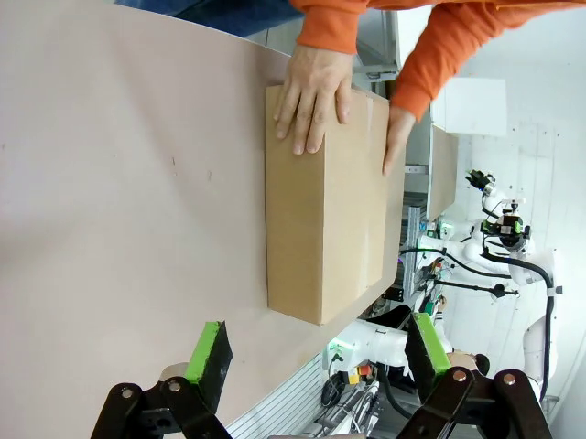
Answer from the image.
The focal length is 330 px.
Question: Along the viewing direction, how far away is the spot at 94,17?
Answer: It's about 238 millimeters away.

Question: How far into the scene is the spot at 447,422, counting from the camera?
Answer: Around 71 millimeters.

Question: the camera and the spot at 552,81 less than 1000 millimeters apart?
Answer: nope

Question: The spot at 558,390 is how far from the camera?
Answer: Close to 2575 millimeters.

